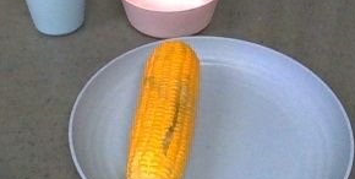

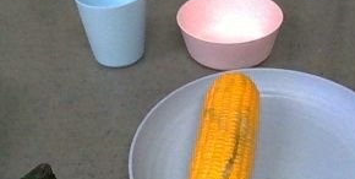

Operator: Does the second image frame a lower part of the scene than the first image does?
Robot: no
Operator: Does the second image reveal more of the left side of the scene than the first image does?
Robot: yes
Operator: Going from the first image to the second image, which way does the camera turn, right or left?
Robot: left
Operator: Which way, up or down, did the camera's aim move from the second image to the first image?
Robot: down
